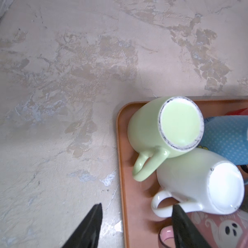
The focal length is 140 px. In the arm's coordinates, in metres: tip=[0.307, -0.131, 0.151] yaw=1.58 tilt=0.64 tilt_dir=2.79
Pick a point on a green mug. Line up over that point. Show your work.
Green mug: pixel (161, 126)
Spot straight below the gripper: (113, 164)
Offset right in the image ≈ 0.038 m
Offset up in the image ≈ 0.050 m
Image right, in the arm's axes = (cos(yaw), sin(yaw)) = (cos(1.58), sin(1.58)) = (-0.009, 1.000)
Image up, in the arm's axes = (-sin(yaw), cos(yaw)) = (-1.000, -0.009)
Move = offset right * image right + offset up * image up = 0.038 * (-0.009, 1.000) + 0.050 * (-1.000, -0.009) = (-0.050, 0.038) m
New position = tip + move = (0.307, -0.131) + (-0.050, 0.038) = (0.257, -0.093) m
Distance to move = sqrt((-0.050)^2 + 0.038^2) = 0.063 m
Lined up before moving (within 0.02 m)? 0.063 >= 0.02, so no
